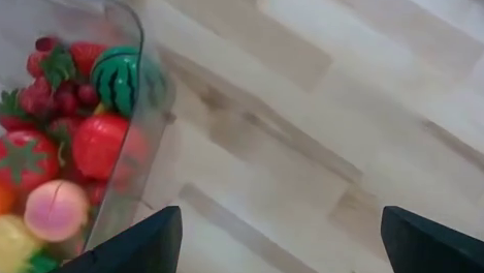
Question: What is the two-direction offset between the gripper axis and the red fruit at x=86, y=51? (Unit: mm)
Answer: 172 millimeters left, 44 millimeters up

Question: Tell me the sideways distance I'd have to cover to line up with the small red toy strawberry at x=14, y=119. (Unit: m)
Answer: 0.238 meters left

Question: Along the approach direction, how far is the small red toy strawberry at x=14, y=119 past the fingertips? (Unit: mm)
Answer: 208 millimeters

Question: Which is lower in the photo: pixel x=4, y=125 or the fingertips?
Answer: the fingertips

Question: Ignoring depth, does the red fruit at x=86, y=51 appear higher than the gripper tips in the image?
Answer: yes

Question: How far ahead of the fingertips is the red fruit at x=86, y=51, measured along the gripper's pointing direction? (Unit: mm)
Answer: 231 millimeters

